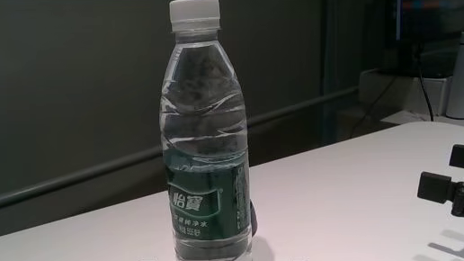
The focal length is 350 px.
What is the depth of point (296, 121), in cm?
126.3
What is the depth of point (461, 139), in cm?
58.8
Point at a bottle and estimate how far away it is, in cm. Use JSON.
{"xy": [208, 169], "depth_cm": 23.5}
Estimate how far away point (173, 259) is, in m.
0.351
